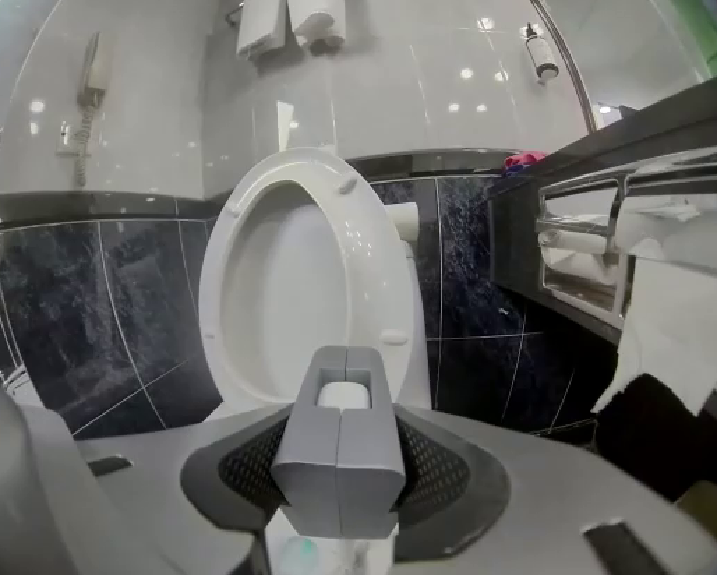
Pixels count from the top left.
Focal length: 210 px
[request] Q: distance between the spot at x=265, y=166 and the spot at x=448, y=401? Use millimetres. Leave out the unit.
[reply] 739
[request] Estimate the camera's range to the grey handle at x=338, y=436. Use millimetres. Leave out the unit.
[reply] 70
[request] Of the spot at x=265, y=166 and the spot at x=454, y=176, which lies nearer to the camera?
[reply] spot at x=265, y=166
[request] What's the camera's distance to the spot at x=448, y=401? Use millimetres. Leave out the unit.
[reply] 568
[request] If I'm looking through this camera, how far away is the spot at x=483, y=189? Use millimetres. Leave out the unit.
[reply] 434
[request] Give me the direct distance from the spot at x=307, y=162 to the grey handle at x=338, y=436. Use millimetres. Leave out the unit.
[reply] 333
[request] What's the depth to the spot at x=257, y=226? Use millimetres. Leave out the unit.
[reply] 311
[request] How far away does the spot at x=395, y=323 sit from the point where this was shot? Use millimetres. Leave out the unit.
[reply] 249
